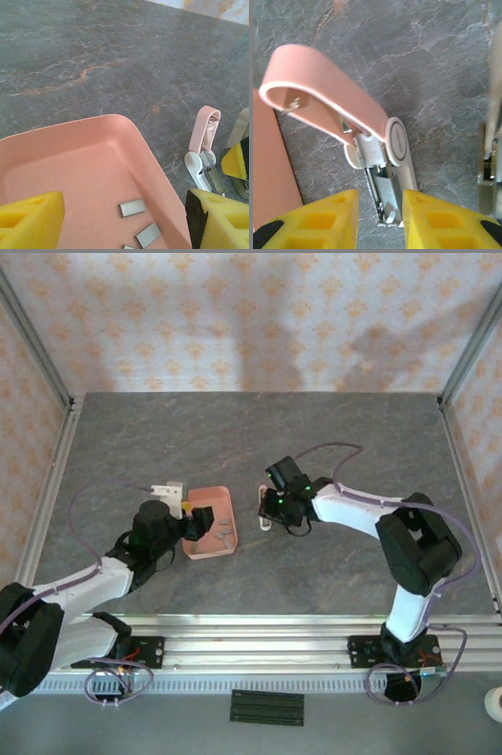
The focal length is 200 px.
required lateral move for the opened stapler located at (x=326, y=98) ... left
